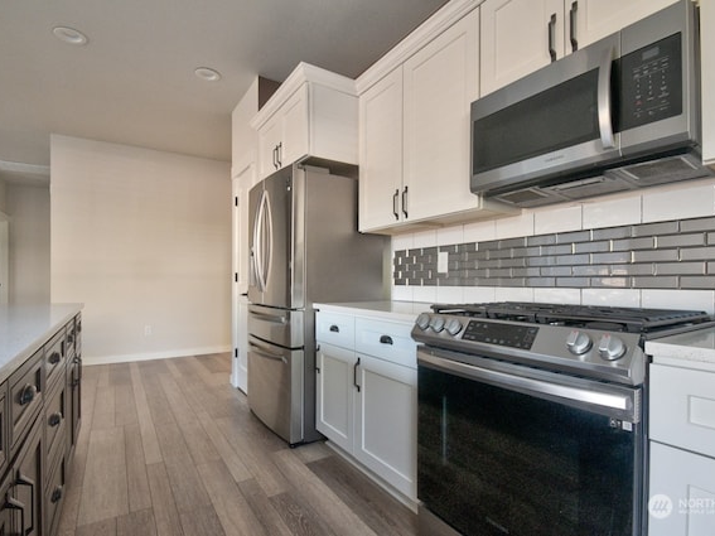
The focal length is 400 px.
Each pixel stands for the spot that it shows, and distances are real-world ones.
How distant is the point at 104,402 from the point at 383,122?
3102mm

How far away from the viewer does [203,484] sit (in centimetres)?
202

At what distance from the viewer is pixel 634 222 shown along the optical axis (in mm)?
1452

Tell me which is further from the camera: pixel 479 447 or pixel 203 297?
pixel 203 297

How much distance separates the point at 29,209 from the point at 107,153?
3.16 m

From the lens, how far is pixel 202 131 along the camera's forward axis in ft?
14.7

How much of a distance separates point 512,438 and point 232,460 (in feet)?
5.60

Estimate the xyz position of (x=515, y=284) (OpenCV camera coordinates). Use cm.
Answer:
(74, 8, 186)

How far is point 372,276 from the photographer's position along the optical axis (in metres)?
2.62

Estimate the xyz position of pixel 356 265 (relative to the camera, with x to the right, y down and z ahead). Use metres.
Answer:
(0.00, -0.02, 2.56)

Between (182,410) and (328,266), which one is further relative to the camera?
(182,410)

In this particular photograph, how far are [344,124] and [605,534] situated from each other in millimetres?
2305

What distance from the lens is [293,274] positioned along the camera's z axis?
237 cm

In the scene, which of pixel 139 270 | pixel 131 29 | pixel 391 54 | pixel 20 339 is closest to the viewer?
pixel 20 339

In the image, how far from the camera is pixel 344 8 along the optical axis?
7.97 feet

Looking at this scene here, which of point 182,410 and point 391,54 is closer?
point 391,54

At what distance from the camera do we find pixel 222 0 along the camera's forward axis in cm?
237

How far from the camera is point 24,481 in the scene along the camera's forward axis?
1.03 meters

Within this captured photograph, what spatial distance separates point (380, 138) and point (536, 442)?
1793mm

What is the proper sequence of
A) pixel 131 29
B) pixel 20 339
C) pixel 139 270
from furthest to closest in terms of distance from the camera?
pixel 139 270 → pixel 131 29 → pixel 20 339

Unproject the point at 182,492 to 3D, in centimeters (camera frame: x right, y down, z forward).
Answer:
(-84, 108, 196)

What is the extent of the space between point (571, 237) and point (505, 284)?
38 cm

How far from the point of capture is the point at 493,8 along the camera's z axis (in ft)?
5.37
